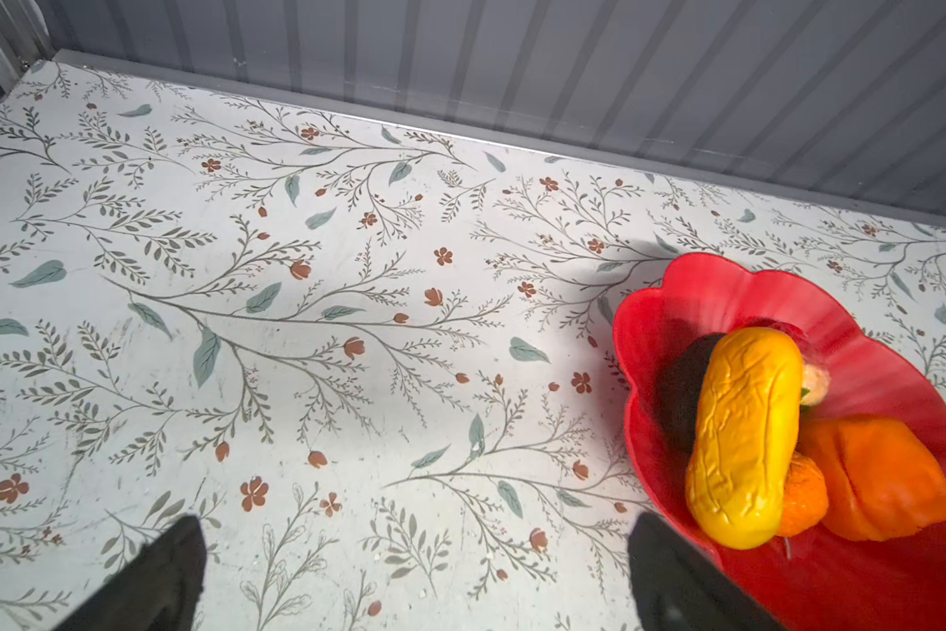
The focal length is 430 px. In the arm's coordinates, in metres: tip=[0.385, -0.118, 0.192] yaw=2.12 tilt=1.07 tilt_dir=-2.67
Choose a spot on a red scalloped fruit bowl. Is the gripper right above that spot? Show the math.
Red scalloped fruit bowl: pixel (887, 605)
Going straight down, the gripper lands at: (363, 580)
Offset right in the image ≈ 0.310 m
Offset up in the image ≈ -0.014 m
Image right, in the arm's axes = (cos(yaw), sin(yaw)) = (cos(2.12), sin(2.12)) = (-0.522, 0.853)
Image up, in the arm's axes = (-sin(yaw), cos(yaw)) = (-0.853, -0.522)
Move = offset right × image right + offset up × image up = 0.310 × (-0.522, 0.853) + (-0.014) × (-0.853, -0.522) = (-0.150, 0.272) m
Target = tip + move = (0.385, -0.118) + (-0.150, 0.272) = (0.235, 0.154) m
Length of the move = √((-0.150)² + 0.272²) = 0.311 m
Lined up (within 0.02 m)? 0.311 ≥ 0.02, so no
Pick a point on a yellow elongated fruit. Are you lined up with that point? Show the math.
Yellow elongated fruit: pixel (747, 422)
Going straight down, the gripper lands at: (363, 580)
Offset right in the image ≈ 0.207 m
Offset up in the image ≈ 0.067 m
Image right, in the arm's axes = (cos(yaw), sin(yaw)) = (cos(2.12), sin(2.12)) = (-0.522, 0.853)
Image up, in the arm's axes = (-sin(yaw), cos(yaw)) = (-0.853, -0.522)
Move = offset right × image right + offset up × image up = 0.207 × (-0.522, 0.853) + 0.067 × (-0.853, -0.522) = (-0.165, 0.142) m
Target = tip + move = (0.385, -0.118) + (-0.165, 0.142) = (0.220, 0.024) m
Length of the move = √((-0.165)² + 0.142²) = 0.218 m
Lined up (within 0.02 m)? 0.218 ≥ 0.02, so no
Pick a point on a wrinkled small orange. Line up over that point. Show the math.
Wrinkled small orange: pixel (806, 502)
Going straight down, the gripper lands at: (363, 580)
Offset right in the image ≈ 0.257 m
Offset up in the image ≈ 0.034 m
Image right, in the arm's axes = (cos(yaw), sin(yaw)) = (cos(2.12), sin(2.12)) = (-0.522, 0.853)
Image up, in the arm's axes = (-sin(yaw), cos(yaw)) = (-0.853, -0.522)
Move = offset right × image right + offset up × image up = 0.257 × (-0.522, 0.853) + 0.034 × (-0.853, -0.522) = (-0.163, 0.201) m
Target = tip + move = (0.385, -0.118) + (-0.163, 0.201) = (0.222, 0.083) m
Length of the move = √((-0.163)² + 0.201²) = 0.259 m
Lined up already (within 0.02 m)? 0.259 ≥ 0.02, so no
